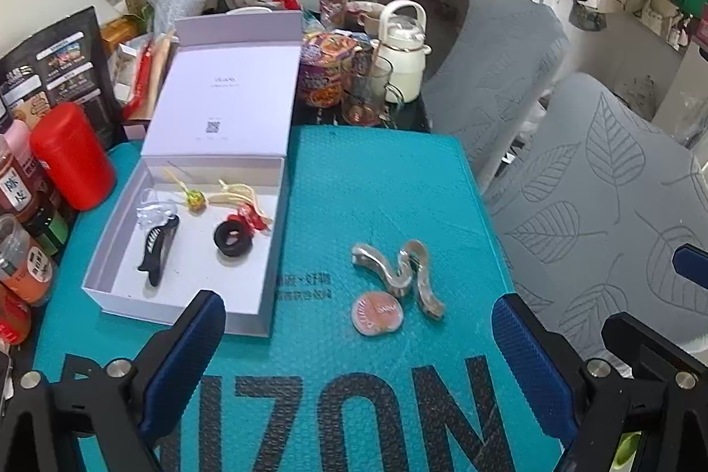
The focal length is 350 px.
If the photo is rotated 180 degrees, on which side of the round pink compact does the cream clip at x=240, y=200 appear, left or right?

Right.

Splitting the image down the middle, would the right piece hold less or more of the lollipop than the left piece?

Less.

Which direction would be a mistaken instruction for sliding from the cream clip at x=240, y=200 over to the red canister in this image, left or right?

Right.

